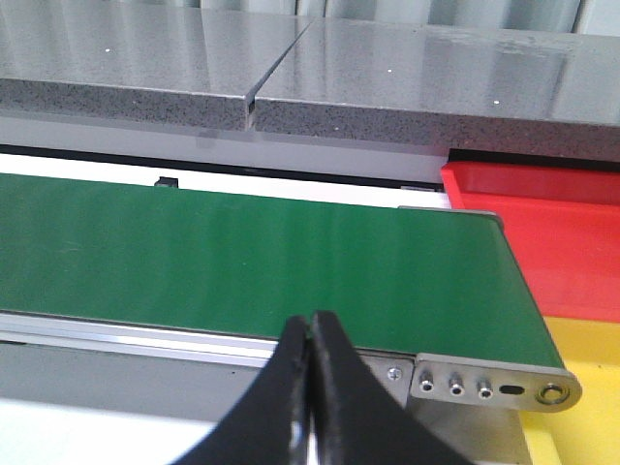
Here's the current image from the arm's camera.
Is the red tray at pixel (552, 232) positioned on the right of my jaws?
yes
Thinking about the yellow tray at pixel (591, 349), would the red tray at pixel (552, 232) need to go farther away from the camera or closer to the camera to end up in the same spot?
closer
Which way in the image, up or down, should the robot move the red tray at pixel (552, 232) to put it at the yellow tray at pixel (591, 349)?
down
